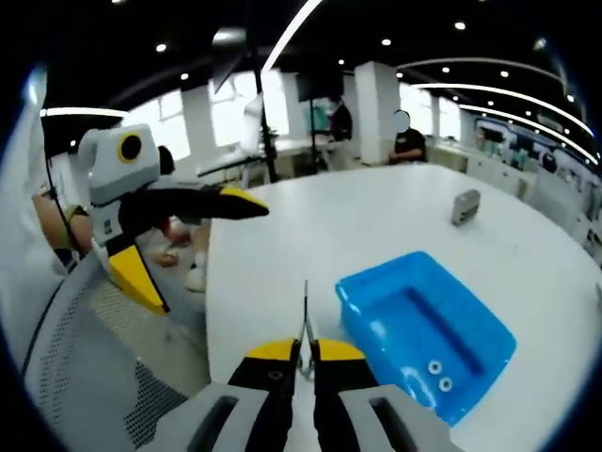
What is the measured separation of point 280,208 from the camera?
1.646 feet

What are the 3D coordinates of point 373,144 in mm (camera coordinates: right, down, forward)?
(1359, -1870, 3399)

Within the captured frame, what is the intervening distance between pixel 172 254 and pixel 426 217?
3.064 feet

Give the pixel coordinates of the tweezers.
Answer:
(306, 315)

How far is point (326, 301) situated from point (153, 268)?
0.22 metres

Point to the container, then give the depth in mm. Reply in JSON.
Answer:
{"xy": [423, 325], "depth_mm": 181}

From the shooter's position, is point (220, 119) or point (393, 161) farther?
point (220, 119)

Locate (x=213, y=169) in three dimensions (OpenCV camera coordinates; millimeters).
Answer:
(-325, -259, 637)

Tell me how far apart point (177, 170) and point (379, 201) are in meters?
4.33

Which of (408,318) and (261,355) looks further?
(408,318)

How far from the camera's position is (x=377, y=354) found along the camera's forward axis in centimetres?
13.4

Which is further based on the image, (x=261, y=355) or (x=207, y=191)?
(x=207, y=191)

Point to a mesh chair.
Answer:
(95, 368)

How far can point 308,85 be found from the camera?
1.47m

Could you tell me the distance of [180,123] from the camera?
2.98m

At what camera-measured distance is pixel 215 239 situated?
39.8 centimetres

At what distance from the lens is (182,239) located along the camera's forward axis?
86.0 centimetres

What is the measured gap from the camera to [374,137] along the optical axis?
3293 millimetres

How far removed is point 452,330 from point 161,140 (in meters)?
4.76

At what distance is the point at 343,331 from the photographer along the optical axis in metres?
0.20
